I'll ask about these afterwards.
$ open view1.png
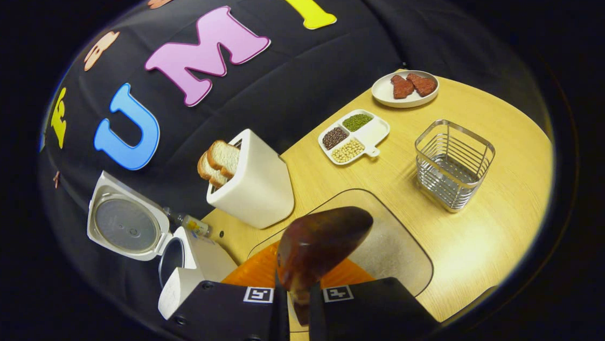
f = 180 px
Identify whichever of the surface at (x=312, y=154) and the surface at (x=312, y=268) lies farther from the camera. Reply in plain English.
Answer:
I'd go with the surface at (x=312, y=154).
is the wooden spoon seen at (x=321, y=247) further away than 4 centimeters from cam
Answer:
yes
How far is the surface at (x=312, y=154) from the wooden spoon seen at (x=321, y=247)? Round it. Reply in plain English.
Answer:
About 40 centimeters.
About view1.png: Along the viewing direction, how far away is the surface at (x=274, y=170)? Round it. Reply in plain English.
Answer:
Its depth is about 37 centimeters.
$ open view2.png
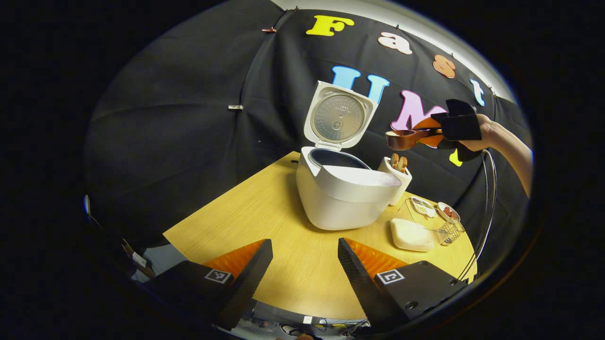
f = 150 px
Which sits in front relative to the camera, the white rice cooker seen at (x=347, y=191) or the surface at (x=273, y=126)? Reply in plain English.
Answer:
The white rice cooker seen at (x=347, y=191), by the look of it.
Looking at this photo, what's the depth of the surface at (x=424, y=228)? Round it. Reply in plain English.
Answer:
Approximately 44 centimeters.
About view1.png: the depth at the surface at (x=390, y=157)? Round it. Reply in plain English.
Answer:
Roughly 30 centimeters from the viewpoint.
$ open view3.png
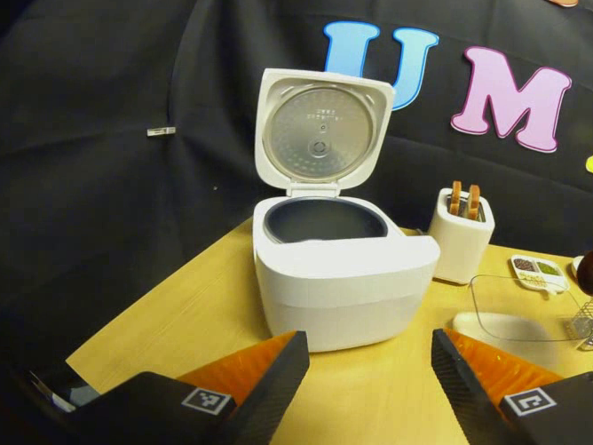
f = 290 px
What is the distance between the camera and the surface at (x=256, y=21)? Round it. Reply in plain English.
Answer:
I'd say 68 centimeters.
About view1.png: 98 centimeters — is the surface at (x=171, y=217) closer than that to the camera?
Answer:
yes
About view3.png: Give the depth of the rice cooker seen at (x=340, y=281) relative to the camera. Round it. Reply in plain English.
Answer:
Somewhere near 28 centimeters.
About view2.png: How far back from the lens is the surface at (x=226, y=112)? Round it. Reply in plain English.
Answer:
Around 71 centimeters.
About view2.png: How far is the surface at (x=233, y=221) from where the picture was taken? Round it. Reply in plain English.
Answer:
Maybe 33 centimeters.
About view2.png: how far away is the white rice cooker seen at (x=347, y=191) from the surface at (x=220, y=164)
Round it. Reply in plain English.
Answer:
About 82 centimeters apart.
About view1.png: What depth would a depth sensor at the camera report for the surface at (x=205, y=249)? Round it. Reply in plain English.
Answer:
28 centimeters or so.
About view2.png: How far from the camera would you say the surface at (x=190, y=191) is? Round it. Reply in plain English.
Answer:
The camera is 67 centimeters from the surface at (x=190, y=191).
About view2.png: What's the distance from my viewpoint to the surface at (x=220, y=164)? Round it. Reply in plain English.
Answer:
Maybe 84 centimeters.
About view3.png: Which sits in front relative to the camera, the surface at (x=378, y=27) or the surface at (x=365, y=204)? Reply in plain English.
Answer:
Looks like the surface at (x=365, y=204).
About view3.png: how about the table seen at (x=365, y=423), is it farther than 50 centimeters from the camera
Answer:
no
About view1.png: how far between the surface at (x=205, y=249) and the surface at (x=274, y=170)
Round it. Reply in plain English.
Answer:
Best guess: 25 centimeters.
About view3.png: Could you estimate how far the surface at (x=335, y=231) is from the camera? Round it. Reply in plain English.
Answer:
Around 52 centimeters.
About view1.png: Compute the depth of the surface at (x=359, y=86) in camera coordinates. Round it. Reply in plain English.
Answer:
About 60 centimeters.
